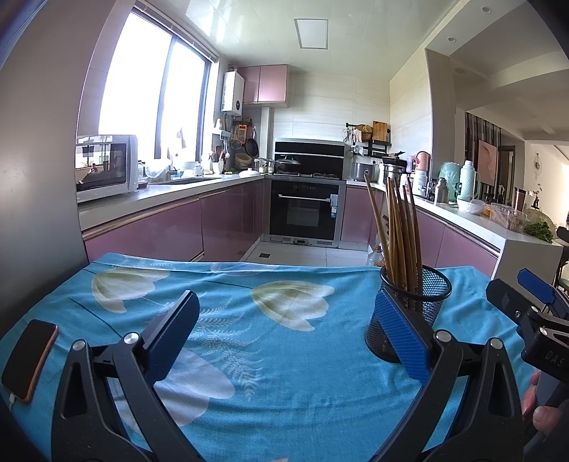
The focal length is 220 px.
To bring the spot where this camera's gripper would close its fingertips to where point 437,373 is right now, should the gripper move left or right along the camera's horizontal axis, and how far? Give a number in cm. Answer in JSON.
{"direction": "right", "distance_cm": 4.8}

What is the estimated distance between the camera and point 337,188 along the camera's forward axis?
7.429ft

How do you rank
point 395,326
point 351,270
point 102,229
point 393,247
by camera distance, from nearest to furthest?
1. point 395,326
2. point 393,247
3. point 351,270
4. point 102,229

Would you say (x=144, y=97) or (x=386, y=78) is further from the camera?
(x=386, y=78)

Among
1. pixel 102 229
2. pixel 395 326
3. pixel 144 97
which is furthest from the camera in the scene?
pixel 144 97

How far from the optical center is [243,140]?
262.9cm

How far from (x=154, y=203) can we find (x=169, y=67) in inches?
58.78

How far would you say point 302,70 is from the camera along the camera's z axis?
2325 mm

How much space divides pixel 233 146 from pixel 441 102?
7.708 ft

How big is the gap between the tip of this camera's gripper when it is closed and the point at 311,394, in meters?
0.130

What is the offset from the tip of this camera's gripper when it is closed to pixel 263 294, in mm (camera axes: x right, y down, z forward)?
(-35, 67, 199)

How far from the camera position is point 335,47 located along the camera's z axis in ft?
5.469

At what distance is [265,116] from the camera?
259.2cm

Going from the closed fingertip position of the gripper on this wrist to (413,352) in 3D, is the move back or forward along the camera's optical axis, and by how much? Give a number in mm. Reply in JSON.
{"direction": "back", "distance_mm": 63}

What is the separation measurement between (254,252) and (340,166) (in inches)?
57.95

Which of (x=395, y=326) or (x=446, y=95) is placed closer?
(x=395, y=326)

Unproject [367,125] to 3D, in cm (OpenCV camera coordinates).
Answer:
(104.8, -133.6, 246.5)

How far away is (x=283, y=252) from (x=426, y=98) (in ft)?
6.833

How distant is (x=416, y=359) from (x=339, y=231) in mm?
2393

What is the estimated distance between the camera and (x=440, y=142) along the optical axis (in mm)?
1376

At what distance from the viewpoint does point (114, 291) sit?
0.268m

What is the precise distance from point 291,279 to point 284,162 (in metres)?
2.217

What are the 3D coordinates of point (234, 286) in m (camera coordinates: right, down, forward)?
(-0.086, 0.093, 0.343)

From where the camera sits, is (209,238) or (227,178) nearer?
(209,238)

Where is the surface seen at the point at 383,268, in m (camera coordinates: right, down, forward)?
(0.112, 0.045, 0.233)

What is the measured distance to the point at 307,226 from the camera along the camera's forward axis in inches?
96.45

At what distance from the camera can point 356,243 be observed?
2.419 metres
